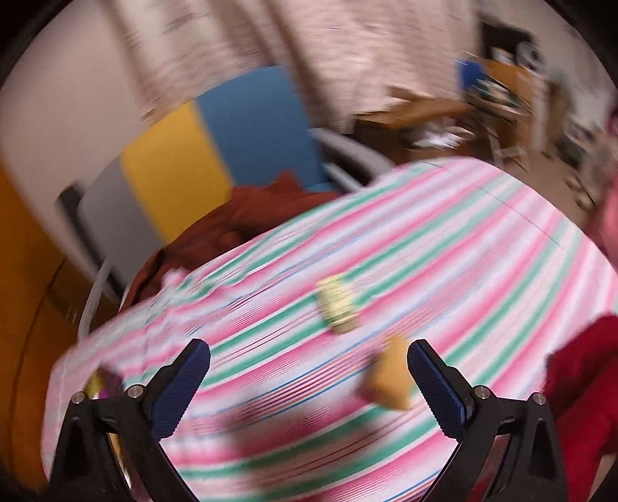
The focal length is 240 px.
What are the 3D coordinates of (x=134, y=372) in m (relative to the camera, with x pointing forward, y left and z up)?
(0.336, 0.333, -0.197)

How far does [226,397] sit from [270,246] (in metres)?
0.267

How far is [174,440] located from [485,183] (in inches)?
28.10

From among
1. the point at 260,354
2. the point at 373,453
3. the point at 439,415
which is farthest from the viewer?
the point at 260,354

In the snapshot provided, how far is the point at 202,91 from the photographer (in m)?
0.757

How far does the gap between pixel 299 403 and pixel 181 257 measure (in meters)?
0.602

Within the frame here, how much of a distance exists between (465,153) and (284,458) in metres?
1.176

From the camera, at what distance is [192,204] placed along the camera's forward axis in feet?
2.770

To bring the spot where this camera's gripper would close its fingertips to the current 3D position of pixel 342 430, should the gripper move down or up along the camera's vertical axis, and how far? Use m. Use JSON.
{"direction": "down", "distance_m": 0.130}

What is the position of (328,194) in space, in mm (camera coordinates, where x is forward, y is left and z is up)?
(508, -45, 168)

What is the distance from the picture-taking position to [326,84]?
2.253 feet

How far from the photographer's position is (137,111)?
2.280 feet

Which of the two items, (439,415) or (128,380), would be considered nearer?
(439,415)

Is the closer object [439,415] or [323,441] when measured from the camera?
[439,415]

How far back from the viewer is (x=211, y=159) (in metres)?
0.782

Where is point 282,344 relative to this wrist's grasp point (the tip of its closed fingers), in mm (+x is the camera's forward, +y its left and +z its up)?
(171, 35, -60)

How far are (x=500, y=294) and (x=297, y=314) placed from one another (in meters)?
0.282

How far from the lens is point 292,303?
1.105 feet

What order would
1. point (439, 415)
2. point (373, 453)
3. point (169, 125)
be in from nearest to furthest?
1. point (439, 415)
2. point (373, 453)
3. point (169, 125)

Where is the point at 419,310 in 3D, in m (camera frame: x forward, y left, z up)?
(0.268, -0.137, -0.050)

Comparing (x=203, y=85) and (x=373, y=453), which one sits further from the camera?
(x=203, y=85)

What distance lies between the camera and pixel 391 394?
0.577 feet

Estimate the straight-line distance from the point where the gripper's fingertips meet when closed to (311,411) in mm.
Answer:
156

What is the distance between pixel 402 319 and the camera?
0.269m

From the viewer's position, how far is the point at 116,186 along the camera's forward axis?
28.46 inches

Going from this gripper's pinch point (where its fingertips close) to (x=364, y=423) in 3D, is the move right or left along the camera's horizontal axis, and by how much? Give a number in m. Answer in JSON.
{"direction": "right", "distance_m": 0.057}

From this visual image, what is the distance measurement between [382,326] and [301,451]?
17.4 centimetres
